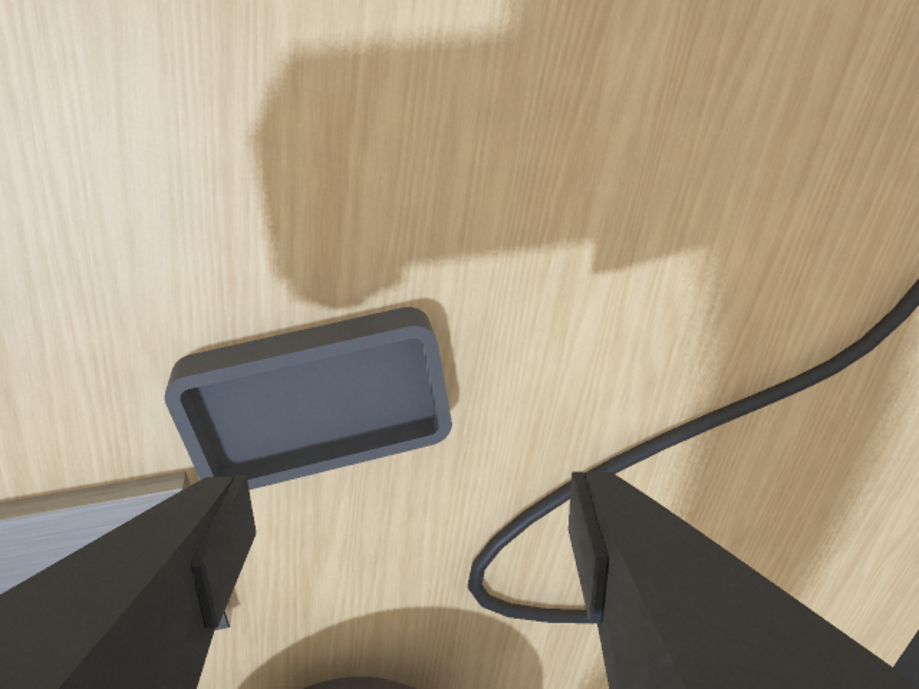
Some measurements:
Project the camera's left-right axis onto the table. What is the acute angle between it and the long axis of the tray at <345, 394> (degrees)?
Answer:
Approx. 8°.
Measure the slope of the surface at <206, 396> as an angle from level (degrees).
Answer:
Approx. 0°.
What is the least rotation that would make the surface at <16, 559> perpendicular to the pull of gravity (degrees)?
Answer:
Approx. 0°.
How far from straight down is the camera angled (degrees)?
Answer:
Approx. 32°.
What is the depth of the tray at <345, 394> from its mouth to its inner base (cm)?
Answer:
Approx. 0.8cm.
